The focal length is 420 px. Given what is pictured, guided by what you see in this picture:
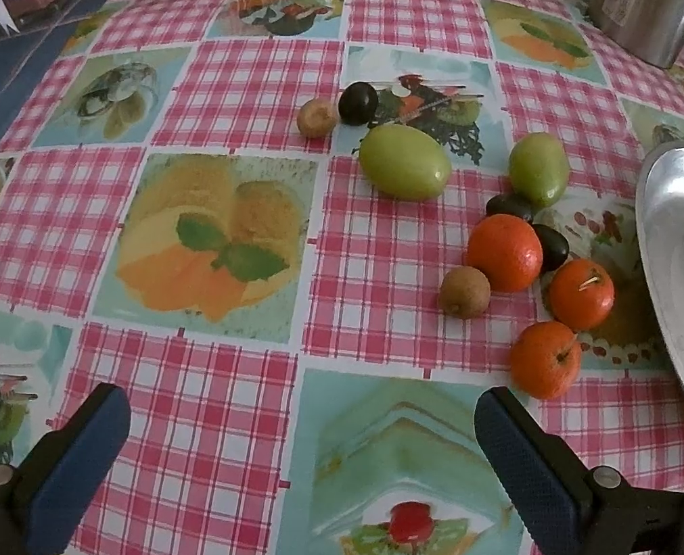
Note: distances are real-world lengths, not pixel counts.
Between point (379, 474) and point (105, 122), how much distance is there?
0.302 m

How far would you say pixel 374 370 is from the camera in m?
0.197

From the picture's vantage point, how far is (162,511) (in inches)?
6.30

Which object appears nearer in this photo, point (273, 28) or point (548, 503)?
point (548, 503)

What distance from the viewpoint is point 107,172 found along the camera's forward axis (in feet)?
0.804

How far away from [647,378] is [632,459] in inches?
1.93

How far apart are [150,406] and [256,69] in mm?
250

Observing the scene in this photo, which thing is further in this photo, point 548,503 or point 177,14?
point 177,14

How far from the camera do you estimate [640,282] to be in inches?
8.66

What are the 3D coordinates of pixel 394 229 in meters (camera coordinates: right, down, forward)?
(0.030, -0.027, 0.230)

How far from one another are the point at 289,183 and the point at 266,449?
5.90 inches

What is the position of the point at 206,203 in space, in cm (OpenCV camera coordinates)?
(-8.0, -4.4, 23.5)

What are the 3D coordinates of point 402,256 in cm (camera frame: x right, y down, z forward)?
(3.3, -1.1, 22.3)

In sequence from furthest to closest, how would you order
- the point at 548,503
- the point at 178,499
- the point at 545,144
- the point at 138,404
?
the point at 545,144
the point at 138,404
the point at 178,499
the point at 548,503

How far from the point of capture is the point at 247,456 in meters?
0.176

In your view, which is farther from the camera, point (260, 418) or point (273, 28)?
point (273, 28)

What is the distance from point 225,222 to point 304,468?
14.0cm

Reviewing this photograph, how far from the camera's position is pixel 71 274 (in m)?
0.213

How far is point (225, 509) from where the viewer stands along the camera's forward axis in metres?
0.163

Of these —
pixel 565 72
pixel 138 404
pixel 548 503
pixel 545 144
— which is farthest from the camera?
pixel 565 72

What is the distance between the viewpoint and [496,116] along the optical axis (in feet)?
0.883

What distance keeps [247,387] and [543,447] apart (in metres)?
0.144

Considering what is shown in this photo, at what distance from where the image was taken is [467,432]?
0.605 feet
